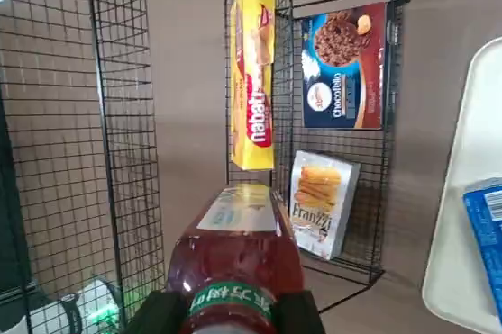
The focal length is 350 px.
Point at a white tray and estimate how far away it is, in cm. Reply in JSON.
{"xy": [496, 143], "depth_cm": 43.3}
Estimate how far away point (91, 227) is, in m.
1.148
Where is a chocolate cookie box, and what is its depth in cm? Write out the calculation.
Location: (343, 55)
Opposite edges: (344, 10), (344, 128)
Apparent span = 128 - 10 = 118 px
Actual span ≈ 15.4 cm
Distance from the camera = focal length × actual span / apparent span = 350 × 15.4 / 118 = 45.7 cm
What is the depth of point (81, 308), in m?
1.057
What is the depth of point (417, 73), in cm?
47.4
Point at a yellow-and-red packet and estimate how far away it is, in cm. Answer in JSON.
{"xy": [253, 7], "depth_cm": 36.2}
